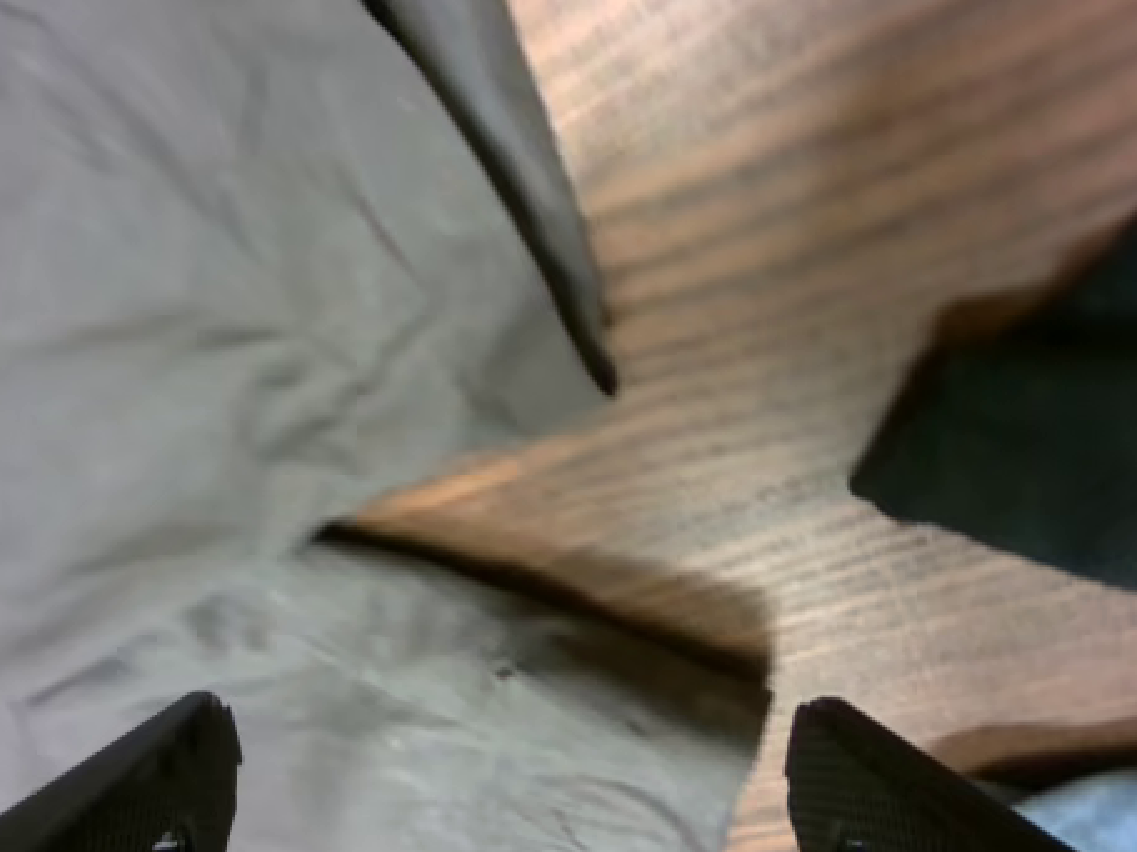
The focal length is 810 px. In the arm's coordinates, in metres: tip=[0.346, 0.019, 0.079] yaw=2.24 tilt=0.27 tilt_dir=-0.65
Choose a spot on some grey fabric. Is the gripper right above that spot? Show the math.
Grey fabric: at (136, 298)
Where the gripper would land: (624, 411)
Gap right in the picture ≈ -0.114 m
Gap up in the picture ≈ 0.016 m
Picture right, in the arm's axes = (cos(yaw), sin(yaw)) = (cos(2.24), sin(2.24)) = (-0.620, 0.784)
Picture up, in the arm's axes = (-sin(yaw), cos(yaw)) = (-0.784, -0.620)
Move = gap right × picture right + gap up × picture up = -0.114 × (-0.620, 0.784) + 0.016 × (-0.784, -0.620) = (0.058, -0.099) m
Goal = tip + move = (0.346, 0.019) + (0.058, -0.099) = (0.404, -0.080) m
Distance to move = √(0.058² + (-0.099)²) = 0.115 m
Lined up (within 0.02 m)? 0.115 ≥ 0.02, so no
